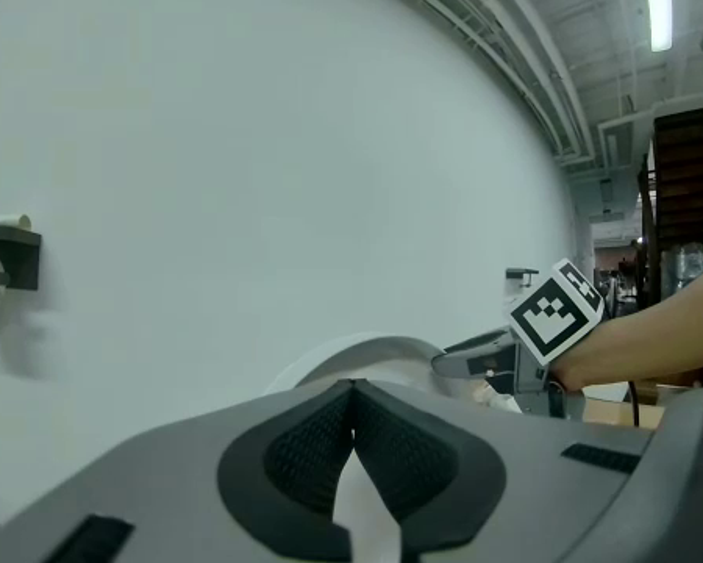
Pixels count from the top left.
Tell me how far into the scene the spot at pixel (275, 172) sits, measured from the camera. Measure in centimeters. Close to 45.2 centimeters.
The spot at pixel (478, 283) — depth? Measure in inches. Roughly 35.3 inches from the viewpoint.
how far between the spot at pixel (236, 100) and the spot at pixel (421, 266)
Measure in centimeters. Roughly 64.2 centimeters in a straight line.
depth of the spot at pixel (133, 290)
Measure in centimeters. 31.8 centimeters or so.
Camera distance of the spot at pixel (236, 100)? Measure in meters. 0.392 meters or so.
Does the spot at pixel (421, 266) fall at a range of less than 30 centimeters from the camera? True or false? False.
